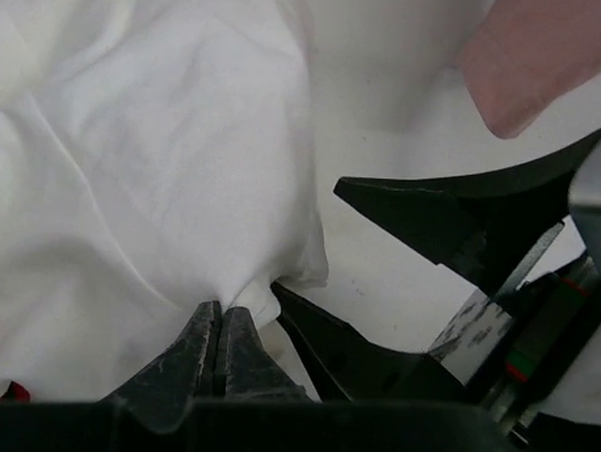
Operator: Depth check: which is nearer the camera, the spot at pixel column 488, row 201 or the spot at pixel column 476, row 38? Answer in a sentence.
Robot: I'd say the spot at pixel column 488, row 201.
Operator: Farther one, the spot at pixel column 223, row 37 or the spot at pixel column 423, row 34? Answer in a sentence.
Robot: The spot at pixel column 423, row 34 is further.
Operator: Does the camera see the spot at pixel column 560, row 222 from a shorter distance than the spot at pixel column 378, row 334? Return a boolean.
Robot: True
